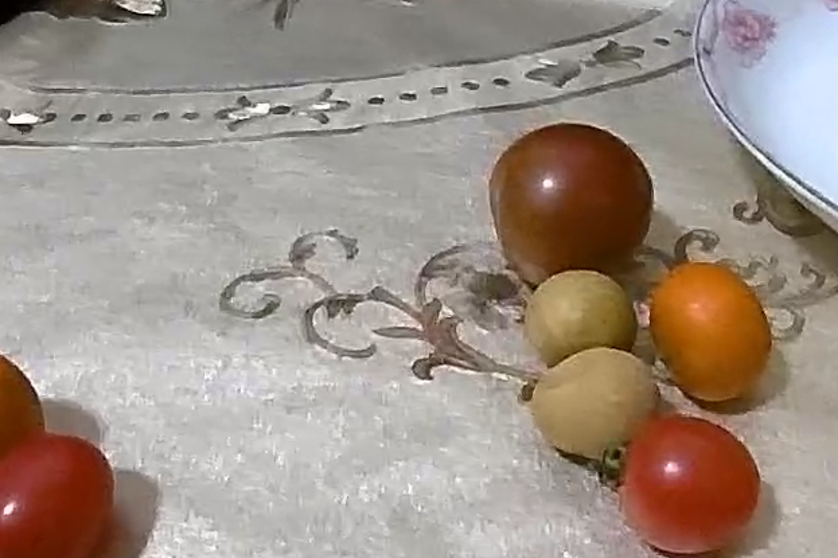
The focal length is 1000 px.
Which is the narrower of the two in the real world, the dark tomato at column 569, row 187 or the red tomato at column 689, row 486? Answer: red tomato
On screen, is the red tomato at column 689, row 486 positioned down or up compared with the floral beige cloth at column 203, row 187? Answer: down
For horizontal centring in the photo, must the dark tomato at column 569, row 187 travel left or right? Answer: left
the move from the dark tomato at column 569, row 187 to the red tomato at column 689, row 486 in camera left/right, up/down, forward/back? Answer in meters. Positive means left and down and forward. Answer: -0.014, +0.069, -0.041
